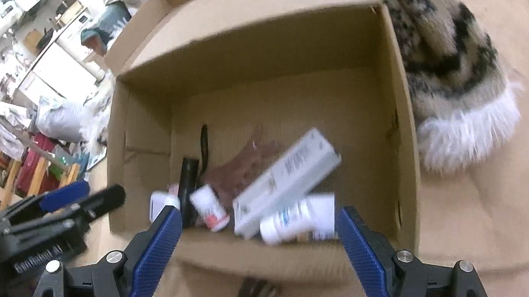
1. To check whether a tray fits between them, you run a ruler from the white charger at 285,180 toward the black flashlight at 189,180. Which way in the picture does it point, left or right?
left
2. If the white charger at 285,180 were exchanged with the black flashlight at 189,180, would the white charger at 285,180 have to travel leftward in the camera's view?
yes
3. Which side should I shove the open cardboard box at 404,127 from, left or right, so it slides out of the frame across the closer side edge?
left
